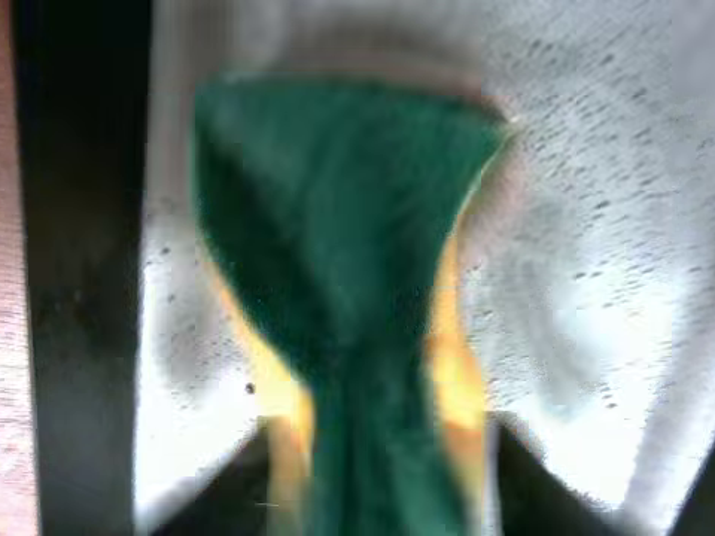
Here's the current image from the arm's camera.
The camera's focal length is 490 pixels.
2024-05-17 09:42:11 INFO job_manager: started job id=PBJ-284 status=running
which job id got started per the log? PBJ-284
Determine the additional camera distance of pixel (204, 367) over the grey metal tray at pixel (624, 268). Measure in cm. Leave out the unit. 2.1
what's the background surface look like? shiny silver-grey, speckled or wet
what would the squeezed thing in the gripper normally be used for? scrubbing and cleaning dishes
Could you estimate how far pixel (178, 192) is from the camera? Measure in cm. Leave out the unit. 13.5
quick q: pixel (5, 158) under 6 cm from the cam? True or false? False.
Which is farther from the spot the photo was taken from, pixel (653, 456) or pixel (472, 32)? pixel (653, 456)
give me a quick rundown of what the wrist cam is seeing A blurry close-up of a dark green piece with yellow-orange edges, pinched in the middle so its top end flares out. Dark gripper fingers appear to be squeezing it near the bottom of the frame. Behind it is a shiny silver-grey surface covered in droplets or specks, with a black strip along the left.
